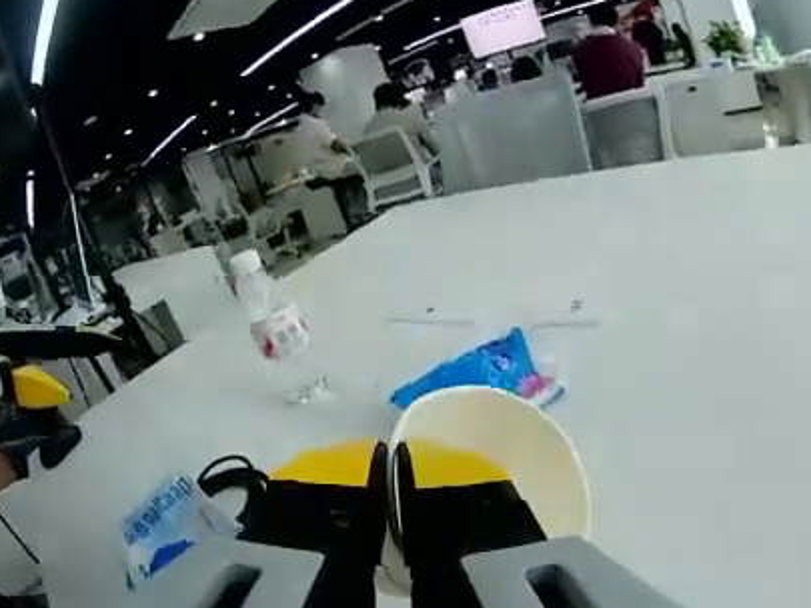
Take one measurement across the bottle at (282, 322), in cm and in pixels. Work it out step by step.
Real span: about 5.8 cm
Edges: (252, 338), (299, 314)
Span in pixels = sqrt((299 - 252)^2 + (338 - 314)^2) = 53 px
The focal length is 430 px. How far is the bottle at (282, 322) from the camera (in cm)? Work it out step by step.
Depth = focal length * real span / span in pixels = 430 * 5.8 / 53 = 47.1 cm
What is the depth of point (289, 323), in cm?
45.4
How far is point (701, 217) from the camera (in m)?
0.395
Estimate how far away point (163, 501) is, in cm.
28.6
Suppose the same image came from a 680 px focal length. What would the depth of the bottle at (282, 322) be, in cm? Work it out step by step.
Depth = focal length * real span / span in pixels = 680 * 5.8 / 53 = 74.4 cm
